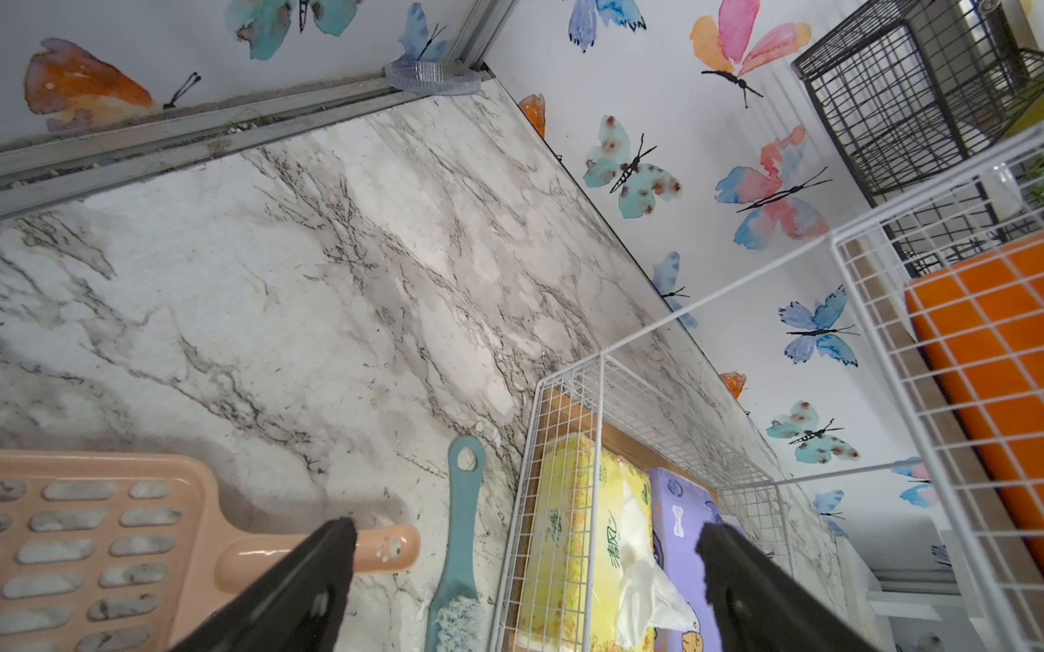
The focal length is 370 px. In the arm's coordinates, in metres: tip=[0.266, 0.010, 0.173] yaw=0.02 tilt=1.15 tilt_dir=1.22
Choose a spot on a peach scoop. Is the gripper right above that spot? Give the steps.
Peach scoop: at (112, 541)
Spot straight below the gripper: (341, 556)
Error right in the image ~ -0.092 m
Error up in the image ~ 0.003 m
Image right, in the arm's axes = (cos(yaw), sin(yaw)) = (cos(0.02), sin(0.02)) = (1.000, 0.020)
Image up, in the arm's axes = (-sin(yaw), cos(yaw)) = (-0.020, 1.000)
Move = error right * image right + error up * image up = -0.092 * (1.000, 0.020) + 0.003 * (-0.020, 1.000) = (-0.092, 0.001) m
Target = tip + move = (0.266, 0.010) + (-0.092, 0.001) = (0.174, 0.011) m
Distance to move = sqrt((-0.092)**2 + 0.001**2) = 0.092 m
Lined up (within 0.02 m)? 0.092 >= 0.02, so no
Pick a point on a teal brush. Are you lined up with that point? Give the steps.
Teal brush: at (460, 536)
Spot straight below the gripper: (341, 556)
Error right in the image ~ 0.073 m
Error up in the image ~ 0.013 m
Image right, in the arm's axes = (cos(yaw), sin(yaw)) = (cos(0.02), sin(0.02)) = (1.000, 0.020)
Image up, in the arm's axes = (-sin(yaw), cos(yaw)) = (-0.020, 1.000)
Move = error right * image right + error up * image up = 0.073 * (1.000, 0.020) + 0.013 * (-0.020, 1.000) = (0.073, 0.014) m
Target = tip + move = (0.266, 0.010) + (0.073, 0.014) = (0.339, 0.024) m
Distance to move = sqrt(0.073**2 + 0.014**2) = 0.074 m
Lined up (within 0.02 m)? 0.074 >= 0.02, so no
